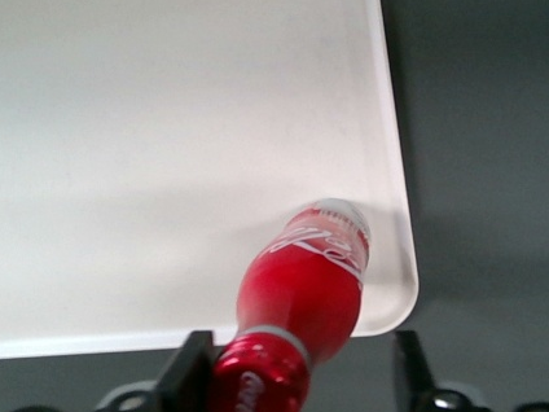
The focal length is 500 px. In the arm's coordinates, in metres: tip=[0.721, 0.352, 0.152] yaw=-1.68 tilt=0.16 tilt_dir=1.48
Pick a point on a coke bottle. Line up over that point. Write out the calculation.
Coke bottle: at (303, 290)
Where the gripper would land: (297, 353)
Gap right in the picture ≈ -0.001 m
Gap up in the picture ≈ 0.013 m
Picture right, in the arm's axes = (cos(yaw), sin(yaw)) = (cos(-1.68), sin(-1.68)) = (-0.109, -0.994)
Picture up, in the arm's axes = (-sin(yaw), cos(yaw)) = (0.994, -0.109)
Move = gap right · picture right + gap up · picture up = -0.001 · (-0.109, -0.994) + 0.013 · (0.994, -0.109) = (0.013, 0.000) m
Goal = tip + move = (0.721, 0.352) + (0.013, 0.000) = (0.734, 0.352) m
Length of the move = √(0.013² + 0.000²) = 0.013 m
Lined up to begin with (within 0.02 m)? 0.013 < 0.02, so yes
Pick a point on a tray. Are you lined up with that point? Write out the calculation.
Tray: at (141, 130)
Where the gripper would land: (297, 353)
Gap right in the picture ≈ -0.139 m
Gap up in the picture ≈ 0.066 m
Picture right, in the arm's axes = (cos(yaw), sin(yaw)) = (cos(-1.68), sin(-1.68)) = (-0.109, -0.994)
Picture up, in the arm's axes = (-sin(yaw), cos(yaw)) = (0.994, -0.109)
Move = gap right · picture right + gap up · picture up = -0.139 · (-0.109, -0.994) + 0.066 · (0.994, -0.109) = (0.081, 0.131) m
Goal = tip + move = (0.721, 0.352) + (0.081, 0.131) = (0.802, 0.483) m
Length of the move = √(0.081² + 0.131²) = 0.154 m
Lined up (within 0.02 m)? 0.154 ≥ 0.02, so no
